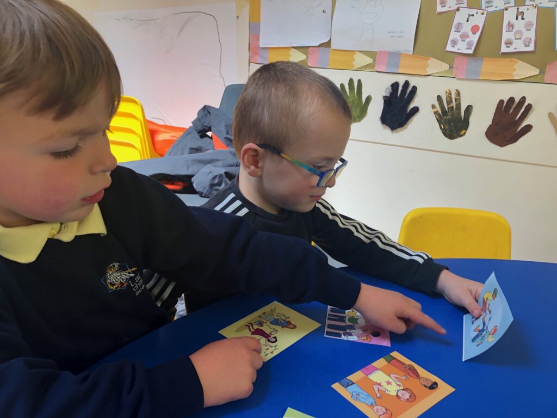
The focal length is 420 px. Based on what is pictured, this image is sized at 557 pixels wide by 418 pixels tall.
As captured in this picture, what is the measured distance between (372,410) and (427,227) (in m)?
0.89

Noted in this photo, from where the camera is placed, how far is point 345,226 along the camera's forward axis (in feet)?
3.51

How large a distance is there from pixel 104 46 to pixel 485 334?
27.6 inches

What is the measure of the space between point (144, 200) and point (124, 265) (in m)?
0.12

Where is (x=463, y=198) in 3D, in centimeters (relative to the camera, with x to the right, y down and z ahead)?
(91, -5, 207)

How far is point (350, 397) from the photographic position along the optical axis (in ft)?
1.90

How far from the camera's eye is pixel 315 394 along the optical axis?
0.58 meters

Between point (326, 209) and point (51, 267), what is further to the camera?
point (326, 209)

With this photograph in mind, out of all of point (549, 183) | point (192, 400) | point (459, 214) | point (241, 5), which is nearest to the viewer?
point (192, 400)

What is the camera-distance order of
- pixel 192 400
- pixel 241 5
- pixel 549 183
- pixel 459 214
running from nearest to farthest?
pixel 192 400 → pixel 459 214 → pixel 549 183 → pixel 241 5

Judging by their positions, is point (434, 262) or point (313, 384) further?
point (434, 262)

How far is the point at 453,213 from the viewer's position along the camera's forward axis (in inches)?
52.9

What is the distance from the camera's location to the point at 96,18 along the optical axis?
2721 millimetres

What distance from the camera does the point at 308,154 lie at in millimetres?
935

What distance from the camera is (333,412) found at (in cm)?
55

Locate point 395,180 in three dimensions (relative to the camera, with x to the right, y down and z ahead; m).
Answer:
(0.61, -0.15, 2.20)

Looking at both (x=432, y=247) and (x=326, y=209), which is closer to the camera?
(x=326, y=209)

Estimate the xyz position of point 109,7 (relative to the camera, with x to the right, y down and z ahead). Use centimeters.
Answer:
(-108, -128, 267)

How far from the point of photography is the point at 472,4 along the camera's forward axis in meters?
1.80

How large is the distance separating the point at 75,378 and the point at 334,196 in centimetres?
203

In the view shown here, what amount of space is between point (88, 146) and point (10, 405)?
0.95ft

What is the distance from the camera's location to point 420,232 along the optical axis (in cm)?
135

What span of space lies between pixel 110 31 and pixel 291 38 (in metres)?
1.28
